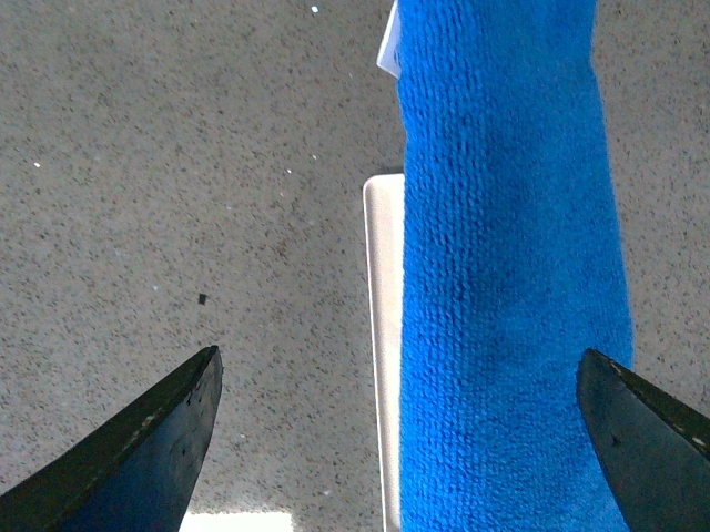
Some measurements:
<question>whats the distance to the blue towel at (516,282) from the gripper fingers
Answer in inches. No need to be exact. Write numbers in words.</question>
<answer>Two inches</answer>
